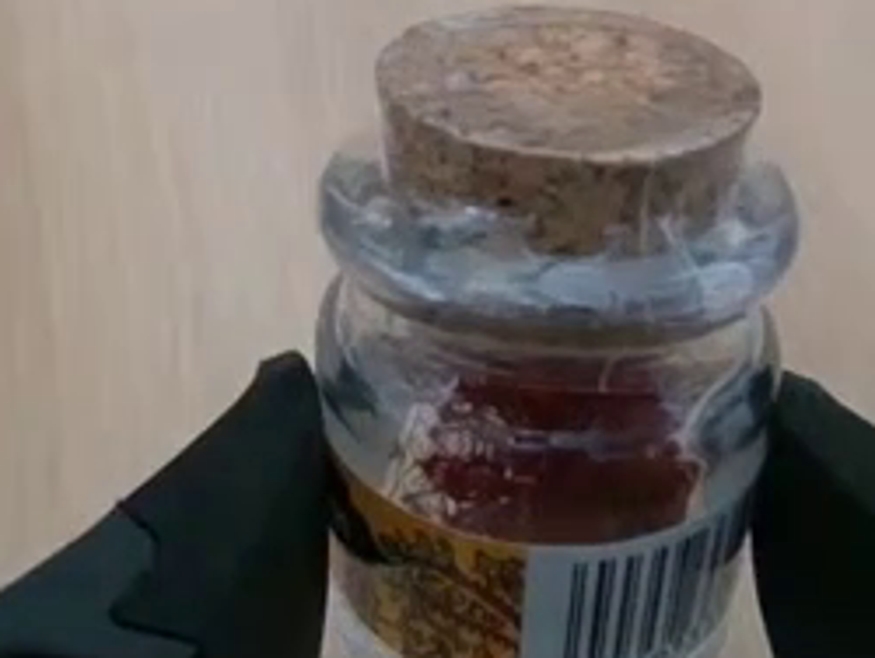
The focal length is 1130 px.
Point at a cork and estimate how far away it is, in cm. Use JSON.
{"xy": [565, 113], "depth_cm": 8.2}
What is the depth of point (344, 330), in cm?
9.0
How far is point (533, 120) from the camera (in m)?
0.081
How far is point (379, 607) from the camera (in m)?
0.093
